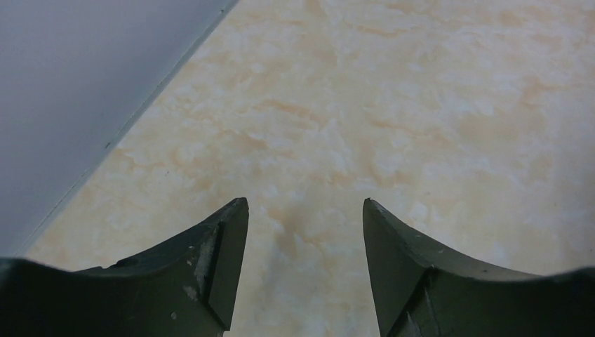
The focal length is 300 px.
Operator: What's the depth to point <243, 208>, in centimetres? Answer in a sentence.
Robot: Point <243, 208> lies at roughly 13.7 centimetres from the camera.
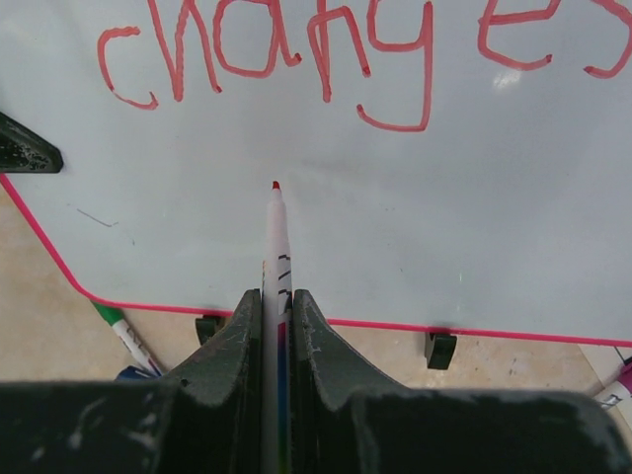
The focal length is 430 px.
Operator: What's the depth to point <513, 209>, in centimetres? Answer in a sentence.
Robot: Point <513, 209> lies at roughly 20.0 centimetres from the camera.
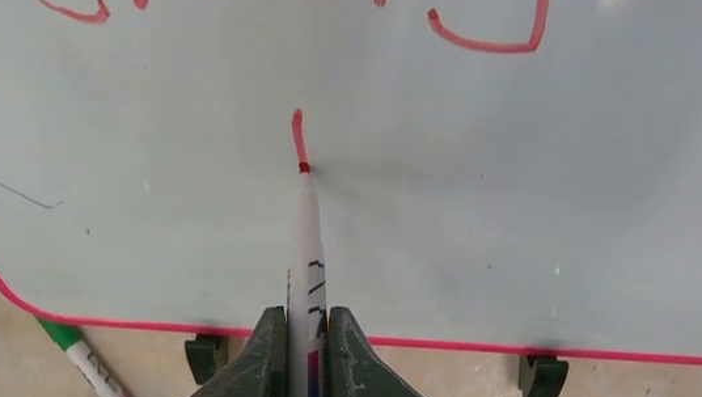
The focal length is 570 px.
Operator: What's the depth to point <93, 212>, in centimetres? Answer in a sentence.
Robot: Point <93, 212> lies at roughly 20.6 centimetres from the camera.
